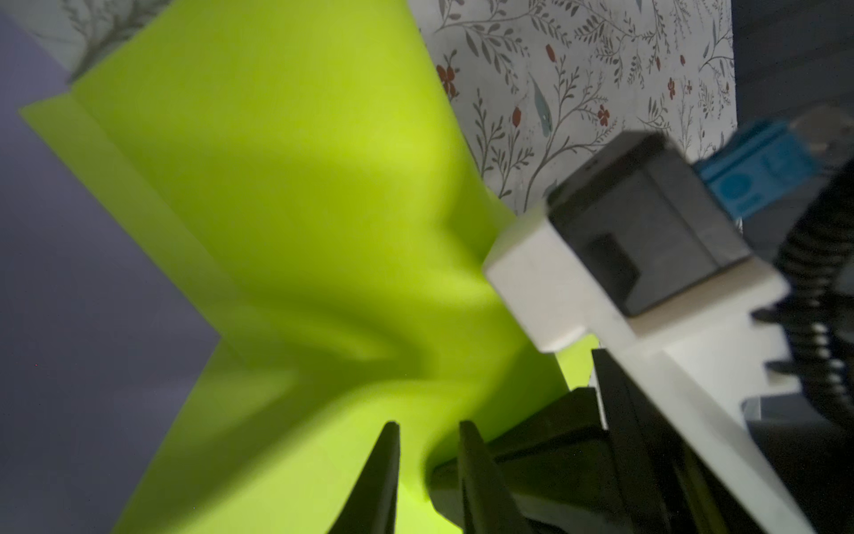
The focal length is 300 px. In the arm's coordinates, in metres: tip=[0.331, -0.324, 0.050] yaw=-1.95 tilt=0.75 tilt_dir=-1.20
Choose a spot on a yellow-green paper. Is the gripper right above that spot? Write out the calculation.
Yellow-green paper: at (262, 138)
Where the gripper would land: (389, 405)
Offset right in the image ≈ -0.045 m
Offset up in the image ≈ 0.082 m
Image right, in the arm's axes = (cos(yaw), sin(yaw)) = (cos(-1.95), sin(-1.95)) = (-0.370, -0.929)
Image up, in the arm's axes = (-sin(yaw), cos(yaw)) = (0.929, -0.370)
Move = offset right × image right + offset up × image up = -0.045 × (-0.370, -0.929) + 0.082 × (0.929, -0.370) = (0.093, 0.011) m
Target = tip + move = (0.331, -0.324) + (0.093, 0.011) = (0.424, -0.313) m
Length of the move = √(0.093² + 0.011²) = 0.094 m
Lined up (within 0.02 m)? 0.094 ≥ 0.02, so no
